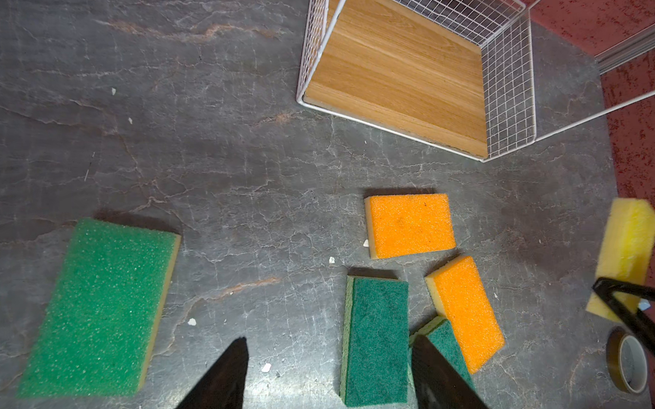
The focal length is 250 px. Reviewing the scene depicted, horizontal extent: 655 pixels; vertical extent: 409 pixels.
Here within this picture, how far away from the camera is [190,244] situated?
236 millimetres

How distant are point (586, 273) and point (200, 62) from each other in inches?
26.55

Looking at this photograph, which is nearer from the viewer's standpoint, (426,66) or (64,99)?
(64,99)

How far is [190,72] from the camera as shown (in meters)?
0.264

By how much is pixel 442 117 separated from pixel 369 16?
0.165 metres

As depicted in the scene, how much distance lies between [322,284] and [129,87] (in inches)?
10.35

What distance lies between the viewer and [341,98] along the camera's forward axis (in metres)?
0.305

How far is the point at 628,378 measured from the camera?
425 millimetres

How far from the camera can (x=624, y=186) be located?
0.568 m

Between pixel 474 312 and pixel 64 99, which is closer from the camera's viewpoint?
pixel 64 99

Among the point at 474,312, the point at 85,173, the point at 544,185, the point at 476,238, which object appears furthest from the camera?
the point at 544,185

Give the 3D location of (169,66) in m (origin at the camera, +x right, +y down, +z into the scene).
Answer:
(-0.160, -0.131, 0.258)

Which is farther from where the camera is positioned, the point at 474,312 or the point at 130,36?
the point at 474,312

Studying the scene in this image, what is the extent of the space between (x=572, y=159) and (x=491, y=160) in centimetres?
23.5

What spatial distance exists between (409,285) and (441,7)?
0.414m

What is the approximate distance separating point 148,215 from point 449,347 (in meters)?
0.348

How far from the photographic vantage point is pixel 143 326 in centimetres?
19.7

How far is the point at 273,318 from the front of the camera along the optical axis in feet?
0.818

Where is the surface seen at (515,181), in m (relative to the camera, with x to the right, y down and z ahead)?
(0.315, -0.036, 0.417)

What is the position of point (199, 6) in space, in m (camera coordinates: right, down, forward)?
(-0.141, -0.203, 0.279)

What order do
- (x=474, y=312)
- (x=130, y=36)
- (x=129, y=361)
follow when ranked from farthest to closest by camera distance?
(x=474, y=312)
(x=130, y=36)
(x=129, y=361)

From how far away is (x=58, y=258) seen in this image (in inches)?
7.97

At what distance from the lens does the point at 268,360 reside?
0.791ft
